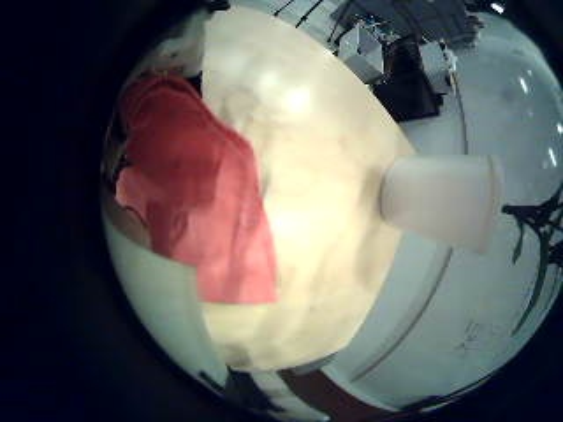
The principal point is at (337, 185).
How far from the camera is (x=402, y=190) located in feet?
0.72

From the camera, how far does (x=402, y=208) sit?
21.9 cm

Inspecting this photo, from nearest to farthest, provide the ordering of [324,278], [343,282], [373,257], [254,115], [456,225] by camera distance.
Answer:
1. [254,115]
2. [456,225]
3. [324,278]
4. [343,282]
5. [373,257]

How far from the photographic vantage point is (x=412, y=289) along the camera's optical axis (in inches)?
22.62

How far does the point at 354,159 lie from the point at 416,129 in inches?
39.54

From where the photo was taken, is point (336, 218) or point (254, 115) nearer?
point (254, 115)

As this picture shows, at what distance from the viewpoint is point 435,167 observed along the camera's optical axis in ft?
0.62

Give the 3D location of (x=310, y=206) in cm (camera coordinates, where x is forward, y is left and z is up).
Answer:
(16.3, 3.5, -2.6)

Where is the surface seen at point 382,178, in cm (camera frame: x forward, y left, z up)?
(25.6, -8.9, 1.5)

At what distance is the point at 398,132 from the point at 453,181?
17.9cm

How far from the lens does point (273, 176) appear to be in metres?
0.13

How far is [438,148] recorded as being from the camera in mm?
738

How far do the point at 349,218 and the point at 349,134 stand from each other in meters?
0.13

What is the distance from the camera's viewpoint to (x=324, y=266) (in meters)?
0.19

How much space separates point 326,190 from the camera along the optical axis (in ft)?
0.58

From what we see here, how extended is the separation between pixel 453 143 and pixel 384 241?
0.85m

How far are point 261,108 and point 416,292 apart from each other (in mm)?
982

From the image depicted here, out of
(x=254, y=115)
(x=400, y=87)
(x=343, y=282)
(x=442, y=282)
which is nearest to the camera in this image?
(x=254, y=115)

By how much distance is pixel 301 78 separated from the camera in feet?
0.44

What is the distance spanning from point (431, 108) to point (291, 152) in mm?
1069

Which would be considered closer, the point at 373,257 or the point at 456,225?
the point at 456,225

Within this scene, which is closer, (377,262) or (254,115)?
(254,115)

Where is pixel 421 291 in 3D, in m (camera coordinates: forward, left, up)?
(0.537, -0.474, -0.598)
